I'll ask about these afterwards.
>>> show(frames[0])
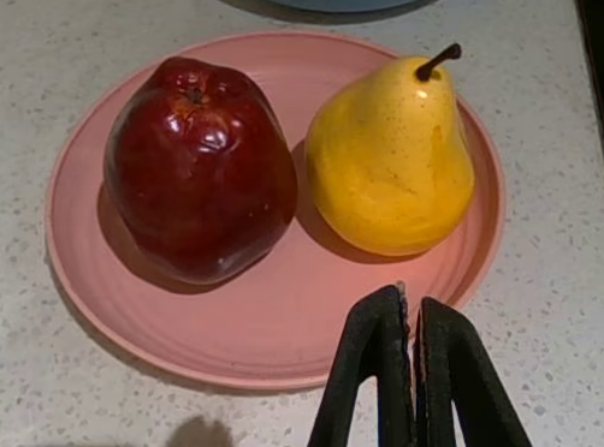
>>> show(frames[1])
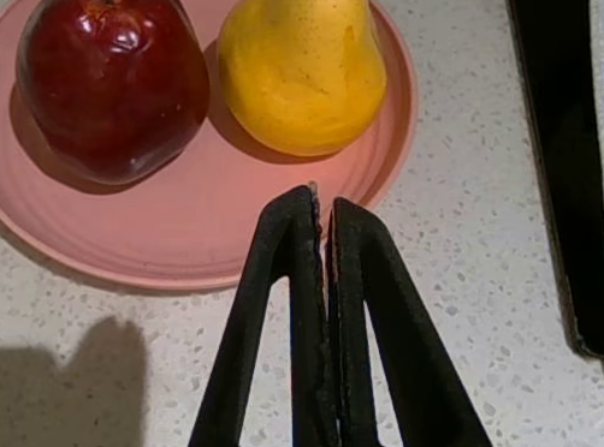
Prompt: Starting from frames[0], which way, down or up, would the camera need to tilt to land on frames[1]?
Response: Down.

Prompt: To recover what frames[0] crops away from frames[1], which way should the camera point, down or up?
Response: Down.

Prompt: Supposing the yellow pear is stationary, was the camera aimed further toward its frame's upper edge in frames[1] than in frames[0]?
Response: No.

